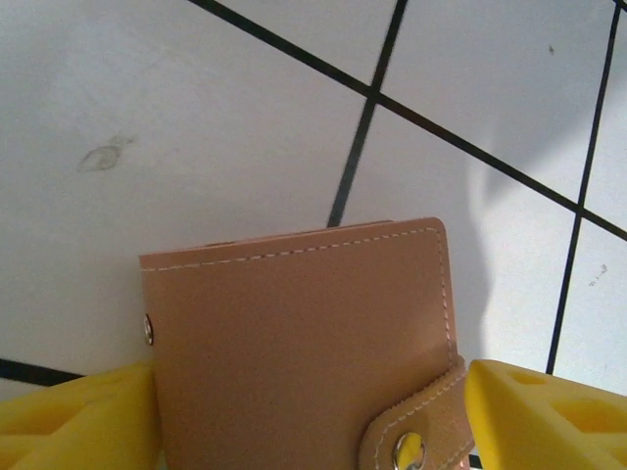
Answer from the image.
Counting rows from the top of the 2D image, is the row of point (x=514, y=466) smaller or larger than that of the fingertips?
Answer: The row number is larger for point (x=514, y=466).
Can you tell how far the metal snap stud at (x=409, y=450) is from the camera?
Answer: About 8.6 centimetres.
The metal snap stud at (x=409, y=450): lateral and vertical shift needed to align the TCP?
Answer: 2.1 centimetres right and 0.8 centimetres down to line up with the metal snap stud at (x=409, y=450).
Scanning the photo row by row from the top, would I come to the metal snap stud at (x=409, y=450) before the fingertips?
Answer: No.
